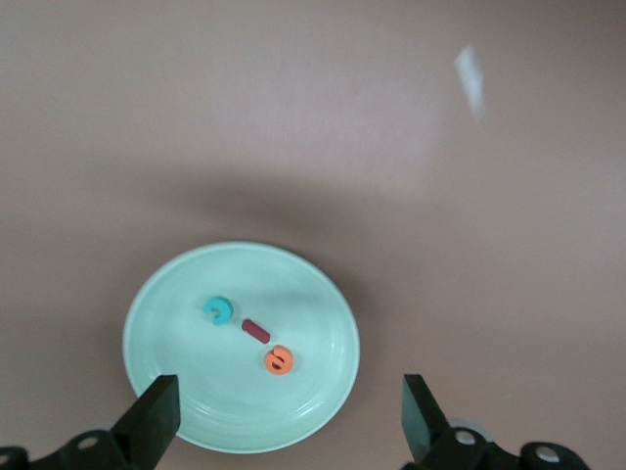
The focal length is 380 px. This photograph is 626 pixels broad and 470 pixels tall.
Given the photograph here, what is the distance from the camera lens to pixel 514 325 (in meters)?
0.360

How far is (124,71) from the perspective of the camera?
29.3 centimetres

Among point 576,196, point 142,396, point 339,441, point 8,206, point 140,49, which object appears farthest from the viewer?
point 339,441

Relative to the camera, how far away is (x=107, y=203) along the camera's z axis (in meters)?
0.315

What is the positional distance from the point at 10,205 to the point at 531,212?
0.446m

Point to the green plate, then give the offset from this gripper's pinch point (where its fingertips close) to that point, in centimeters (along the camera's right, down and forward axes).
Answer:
(230,401), offset (-7.1, 9.2, 19.3)

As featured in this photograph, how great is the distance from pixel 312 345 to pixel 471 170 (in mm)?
208

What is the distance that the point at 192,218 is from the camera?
0.322 m

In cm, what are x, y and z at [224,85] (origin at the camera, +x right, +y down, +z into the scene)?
(-7.2, -12.1, 29.9)

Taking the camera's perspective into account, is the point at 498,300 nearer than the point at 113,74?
No

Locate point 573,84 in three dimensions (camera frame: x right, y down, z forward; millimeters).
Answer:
(214, -128, 312)

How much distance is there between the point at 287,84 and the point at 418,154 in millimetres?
122

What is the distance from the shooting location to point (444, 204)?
33.0 cm

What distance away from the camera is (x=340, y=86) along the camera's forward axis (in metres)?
0.303

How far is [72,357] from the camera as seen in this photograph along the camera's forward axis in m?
0.345

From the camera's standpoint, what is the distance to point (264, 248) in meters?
0.306

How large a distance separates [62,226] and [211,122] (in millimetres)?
155

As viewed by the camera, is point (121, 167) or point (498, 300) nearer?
point (121, 167)
